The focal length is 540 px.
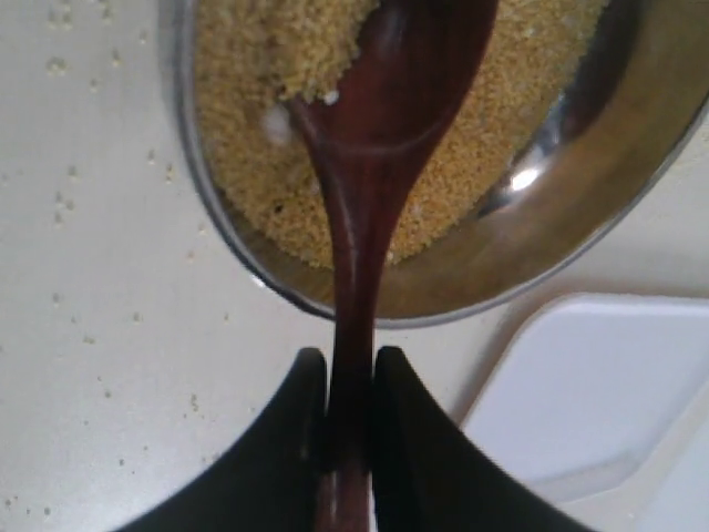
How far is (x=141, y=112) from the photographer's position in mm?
145

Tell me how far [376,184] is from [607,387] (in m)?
0.35

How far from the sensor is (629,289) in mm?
324

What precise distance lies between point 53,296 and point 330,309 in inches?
3.62

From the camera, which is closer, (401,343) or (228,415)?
(228,415)

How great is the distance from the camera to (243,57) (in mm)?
98

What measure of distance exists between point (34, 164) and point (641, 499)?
0.65 meters

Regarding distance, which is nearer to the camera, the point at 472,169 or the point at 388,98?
the point at 388,98

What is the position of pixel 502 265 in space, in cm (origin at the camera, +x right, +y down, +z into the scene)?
(4.3, 0.6, 15.5)

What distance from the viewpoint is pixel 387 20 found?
100 millimetres

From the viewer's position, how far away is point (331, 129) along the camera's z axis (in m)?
0.10

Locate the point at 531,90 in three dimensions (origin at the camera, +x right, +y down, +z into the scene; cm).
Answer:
(4.9, -4.2, 15.0)

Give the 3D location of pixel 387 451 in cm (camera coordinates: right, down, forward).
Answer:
(0.6, 3.6, 9.4)

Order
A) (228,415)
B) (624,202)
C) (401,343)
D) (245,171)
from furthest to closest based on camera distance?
(401,343) → (228,415) → (624,202) → (245,171)

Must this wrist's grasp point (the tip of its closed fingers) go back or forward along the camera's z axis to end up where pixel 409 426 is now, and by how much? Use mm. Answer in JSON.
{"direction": "back", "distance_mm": 36}

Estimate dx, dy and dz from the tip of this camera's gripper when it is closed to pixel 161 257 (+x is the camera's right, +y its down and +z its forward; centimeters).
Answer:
(-5.9, -2.7, 5.1)

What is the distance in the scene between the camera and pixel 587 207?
0.512 ft

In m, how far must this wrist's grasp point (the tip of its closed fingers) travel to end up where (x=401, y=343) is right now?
0.13

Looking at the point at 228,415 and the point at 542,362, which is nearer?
the point at 228,415

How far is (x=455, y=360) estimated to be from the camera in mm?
279

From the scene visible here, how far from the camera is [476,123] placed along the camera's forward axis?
14.5 centimetres

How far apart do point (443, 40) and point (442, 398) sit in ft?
0.75

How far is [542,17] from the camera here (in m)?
0.14

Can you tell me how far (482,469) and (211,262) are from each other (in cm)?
12.6

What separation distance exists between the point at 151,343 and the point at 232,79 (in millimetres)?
118

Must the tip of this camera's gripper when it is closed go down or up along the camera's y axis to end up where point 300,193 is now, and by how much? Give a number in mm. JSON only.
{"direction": "up", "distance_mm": 43}

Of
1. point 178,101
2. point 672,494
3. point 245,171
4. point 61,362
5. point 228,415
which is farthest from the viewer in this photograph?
point 672,494
